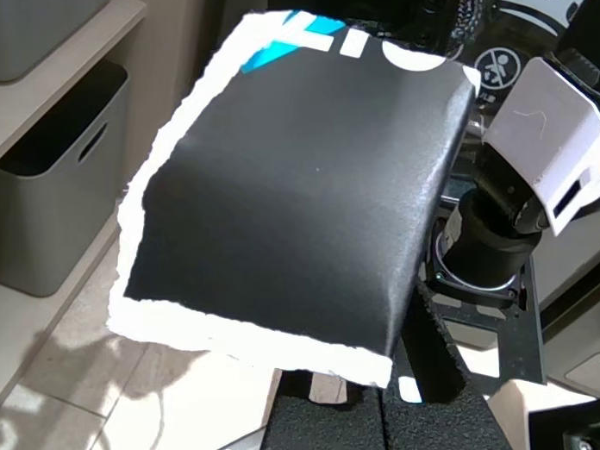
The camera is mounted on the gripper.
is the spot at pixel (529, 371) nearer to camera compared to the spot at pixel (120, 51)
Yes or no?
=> Yes
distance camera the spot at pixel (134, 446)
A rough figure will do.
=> 87 centimeters
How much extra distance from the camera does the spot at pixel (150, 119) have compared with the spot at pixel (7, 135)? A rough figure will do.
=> 27 centimeters
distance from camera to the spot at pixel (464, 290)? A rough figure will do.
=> 57 centimeters
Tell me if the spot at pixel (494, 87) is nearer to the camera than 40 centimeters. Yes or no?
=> No
